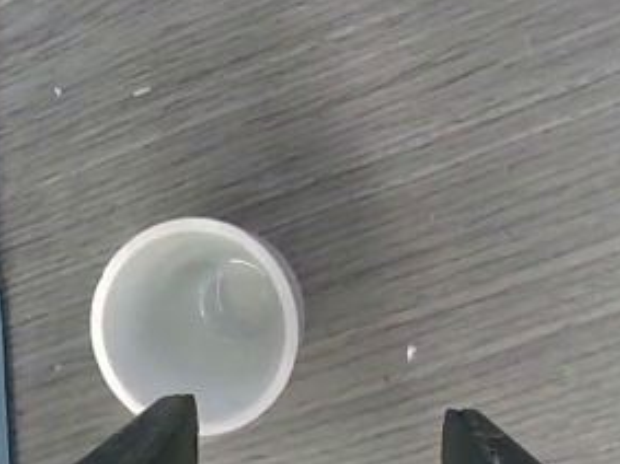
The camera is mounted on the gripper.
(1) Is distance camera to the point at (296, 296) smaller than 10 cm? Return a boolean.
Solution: False
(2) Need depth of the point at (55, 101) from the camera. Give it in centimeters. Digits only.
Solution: 21.8
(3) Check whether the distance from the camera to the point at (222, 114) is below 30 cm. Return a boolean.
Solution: True
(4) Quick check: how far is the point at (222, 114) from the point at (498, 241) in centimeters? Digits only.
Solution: 7.2
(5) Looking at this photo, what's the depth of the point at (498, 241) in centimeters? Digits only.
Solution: 20.1
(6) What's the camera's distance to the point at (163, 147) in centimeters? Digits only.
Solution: 21.4
